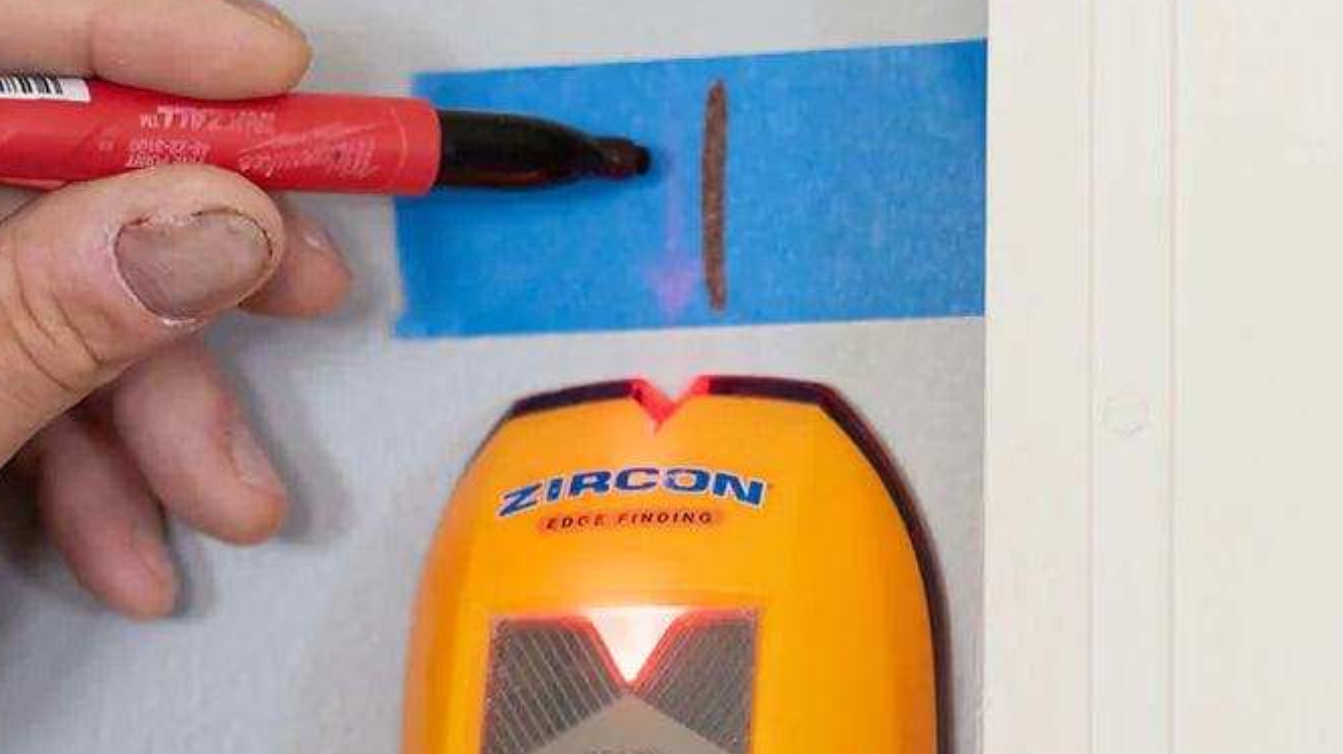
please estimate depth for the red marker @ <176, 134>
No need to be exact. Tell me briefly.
42 centimeters from the camera.
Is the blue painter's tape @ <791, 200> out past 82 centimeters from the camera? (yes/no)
No.
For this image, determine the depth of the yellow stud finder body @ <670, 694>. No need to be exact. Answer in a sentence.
I'd say 38 centimeters.
